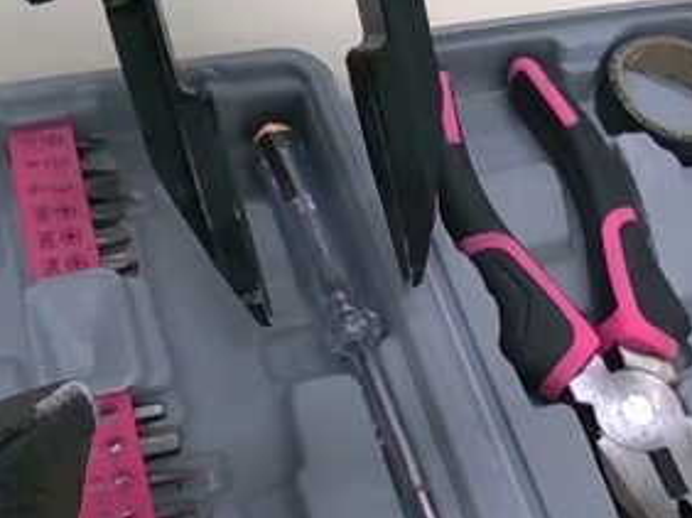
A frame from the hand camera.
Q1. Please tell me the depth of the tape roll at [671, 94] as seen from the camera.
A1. ~28.5 centimeters

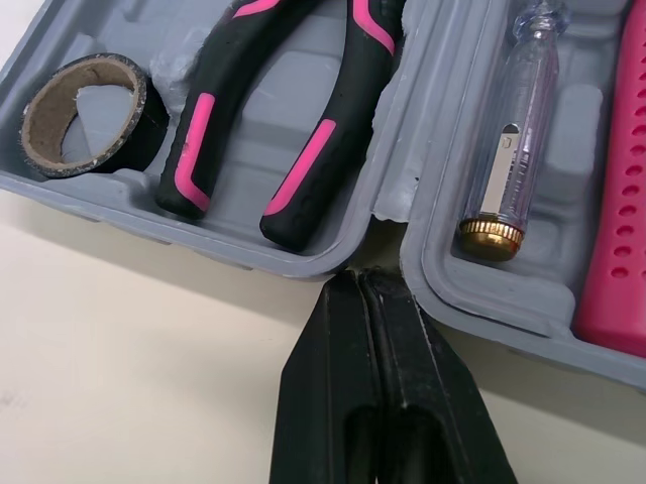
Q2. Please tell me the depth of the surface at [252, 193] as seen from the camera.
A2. ~10.8 centimeters

